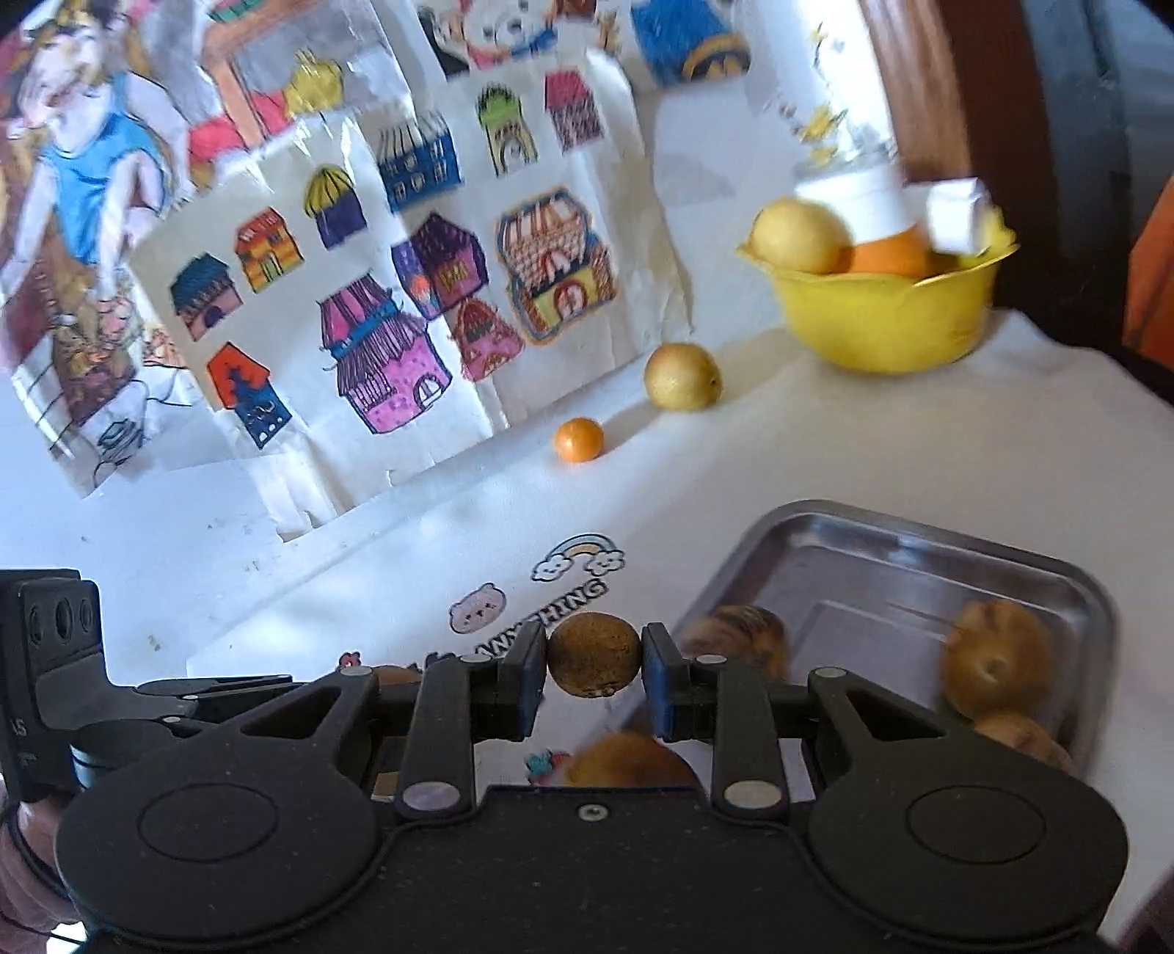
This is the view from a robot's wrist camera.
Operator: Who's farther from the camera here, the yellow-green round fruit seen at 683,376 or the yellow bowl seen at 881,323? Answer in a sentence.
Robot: Out of the yellow-green round fruit seen at 683,376 and the yellow bowl seen at 881,323, the one further from the camera is the yellow-green round fruit.
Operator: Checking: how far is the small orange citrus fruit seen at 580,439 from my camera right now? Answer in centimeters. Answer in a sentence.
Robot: The z-distance from the camera to the small orange citrus fruit seen at 580,439 is 39.1 centimeters.
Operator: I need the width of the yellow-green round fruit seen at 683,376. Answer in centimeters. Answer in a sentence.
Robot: The estimated width of the yellow-green round fruit seen at 683,376 is 5.8 centimeters.
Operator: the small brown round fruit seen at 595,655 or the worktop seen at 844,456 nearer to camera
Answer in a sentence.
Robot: Between the small brown round fruit seen at 595,655 and the worktop seen at 844,456, the lens is nearest to the small brown round fruit.
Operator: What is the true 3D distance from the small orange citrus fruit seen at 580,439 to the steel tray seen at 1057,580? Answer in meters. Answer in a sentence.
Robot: The distance of the small orange citrus fruit seen at 580,439 from the steel tray seen at 1057,580 is about 0.316 meters.
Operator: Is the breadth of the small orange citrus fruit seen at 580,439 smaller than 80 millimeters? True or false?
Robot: true
